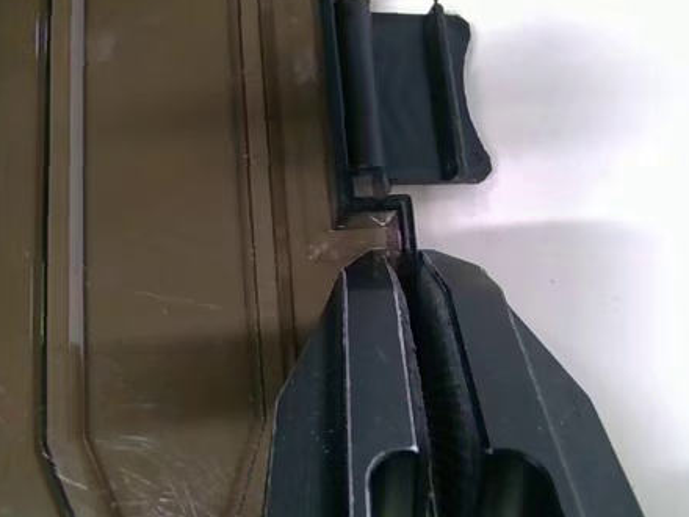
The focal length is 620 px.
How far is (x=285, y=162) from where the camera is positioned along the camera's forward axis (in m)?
0.11

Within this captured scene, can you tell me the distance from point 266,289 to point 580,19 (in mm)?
84

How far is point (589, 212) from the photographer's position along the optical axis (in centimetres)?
11.8

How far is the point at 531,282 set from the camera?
0.12 m

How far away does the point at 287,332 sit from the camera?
0.329 feet

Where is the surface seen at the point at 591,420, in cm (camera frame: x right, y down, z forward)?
(2.5, 1.7, 6.5)

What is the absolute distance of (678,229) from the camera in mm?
119

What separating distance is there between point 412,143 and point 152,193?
0.148 ft

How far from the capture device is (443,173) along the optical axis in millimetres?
106

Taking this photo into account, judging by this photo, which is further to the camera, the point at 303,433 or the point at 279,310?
the point at 279,310

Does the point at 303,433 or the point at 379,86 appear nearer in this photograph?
the point at 303,433

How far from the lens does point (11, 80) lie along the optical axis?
0.350ft

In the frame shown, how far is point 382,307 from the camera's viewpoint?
0.250 ft

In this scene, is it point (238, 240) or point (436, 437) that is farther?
point (238, 240)

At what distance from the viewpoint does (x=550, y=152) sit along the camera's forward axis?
4.72 inches

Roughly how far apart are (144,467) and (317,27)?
7.9 cm

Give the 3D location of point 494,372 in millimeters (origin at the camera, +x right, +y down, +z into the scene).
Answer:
(16, 12, 67)

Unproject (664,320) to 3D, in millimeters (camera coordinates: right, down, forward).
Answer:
(58, 11, 115)

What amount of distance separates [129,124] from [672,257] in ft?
0.34

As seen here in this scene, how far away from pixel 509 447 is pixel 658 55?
0.330ft

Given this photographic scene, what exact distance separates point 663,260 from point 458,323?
6.5 centimetres
